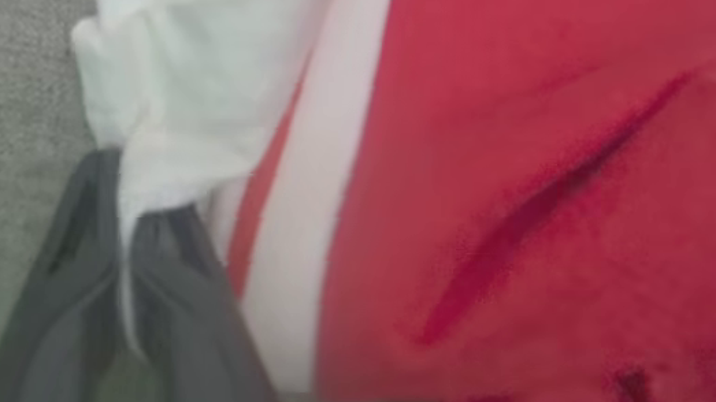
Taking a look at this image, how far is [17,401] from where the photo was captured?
0.194 ft

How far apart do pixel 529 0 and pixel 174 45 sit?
7.3 centimetres

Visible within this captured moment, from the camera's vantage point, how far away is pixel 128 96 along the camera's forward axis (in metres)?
0.093

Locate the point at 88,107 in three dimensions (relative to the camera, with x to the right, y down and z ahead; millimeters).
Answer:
(-38, -13, 91)

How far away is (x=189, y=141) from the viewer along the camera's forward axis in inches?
3.79

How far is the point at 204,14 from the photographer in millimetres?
99

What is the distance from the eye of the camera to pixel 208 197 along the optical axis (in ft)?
0.314

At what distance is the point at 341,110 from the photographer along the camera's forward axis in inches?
4.49

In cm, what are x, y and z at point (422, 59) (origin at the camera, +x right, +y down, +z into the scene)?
(1.1, -2.5, 12.4)

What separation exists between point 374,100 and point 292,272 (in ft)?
0.111

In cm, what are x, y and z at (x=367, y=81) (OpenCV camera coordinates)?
(0.1, -2.0, 11.8)

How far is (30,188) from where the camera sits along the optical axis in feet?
0.286

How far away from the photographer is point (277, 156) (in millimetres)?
106

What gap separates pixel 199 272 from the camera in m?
0.080

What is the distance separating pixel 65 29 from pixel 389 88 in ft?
0.184
